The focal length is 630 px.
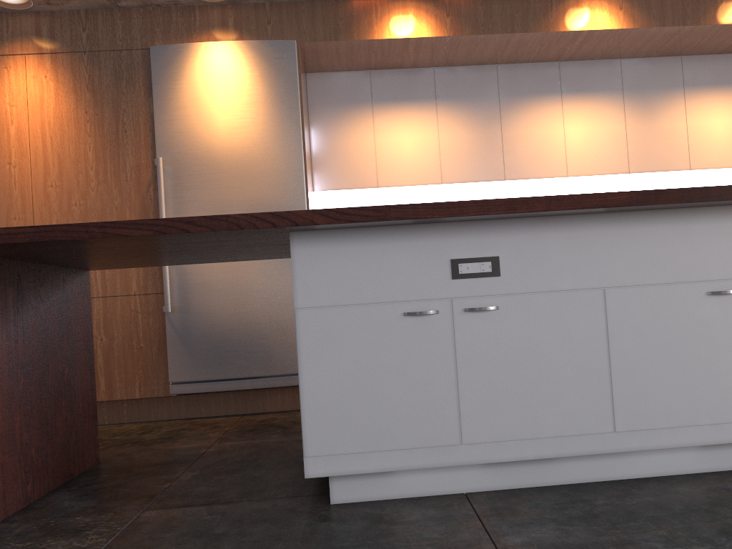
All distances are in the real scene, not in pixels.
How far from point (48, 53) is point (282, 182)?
1738 millimetres

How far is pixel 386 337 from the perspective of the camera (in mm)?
2078

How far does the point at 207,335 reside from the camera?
4.06 metres

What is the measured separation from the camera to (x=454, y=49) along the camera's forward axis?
14.8 ft

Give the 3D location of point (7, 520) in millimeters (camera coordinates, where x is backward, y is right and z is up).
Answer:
(-2179, -1326, -797)

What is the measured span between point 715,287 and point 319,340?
135 cm

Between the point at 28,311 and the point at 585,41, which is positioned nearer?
the point at 28,311

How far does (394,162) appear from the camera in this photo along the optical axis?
4778mm

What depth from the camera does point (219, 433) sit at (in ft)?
11.6

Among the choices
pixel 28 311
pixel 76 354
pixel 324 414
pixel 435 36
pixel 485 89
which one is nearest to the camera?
pixel 324 414

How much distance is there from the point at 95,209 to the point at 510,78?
3.12 m

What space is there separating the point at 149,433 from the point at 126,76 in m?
2.30

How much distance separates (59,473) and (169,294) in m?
1.60

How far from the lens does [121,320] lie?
13.4ft

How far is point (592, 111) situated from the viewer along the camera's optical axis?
487 cm

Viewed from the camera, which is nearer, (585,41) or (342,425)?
(342,425)

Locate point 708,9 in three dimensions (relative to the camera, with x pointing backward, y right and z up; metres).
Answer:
(-4.38, 2.19, 1.93)

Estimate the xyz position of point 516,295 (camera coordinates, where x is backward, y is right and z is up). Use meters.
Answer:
(-2.11, 0.41, -0.02)

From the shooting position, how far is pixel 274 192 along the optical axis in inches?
162

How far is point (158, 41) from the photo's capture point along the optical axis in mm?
4163

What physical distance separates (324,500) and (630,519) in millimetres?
977

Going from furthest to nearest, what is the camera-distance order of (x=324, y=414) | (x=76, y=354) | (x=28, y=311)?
(x=76, y=354), (x=28, y=311), (x=324, y=414)

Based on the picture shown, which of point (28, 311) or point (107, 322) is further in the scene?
point (107, 322)
